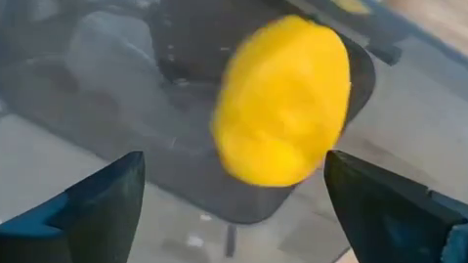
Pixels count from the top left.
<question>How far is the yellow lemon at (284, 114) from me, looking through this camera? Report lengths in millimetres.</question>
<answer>106 millimetres</answer>
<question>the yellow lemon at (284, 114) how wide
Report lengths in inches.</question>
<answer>1.8 inches</answer>
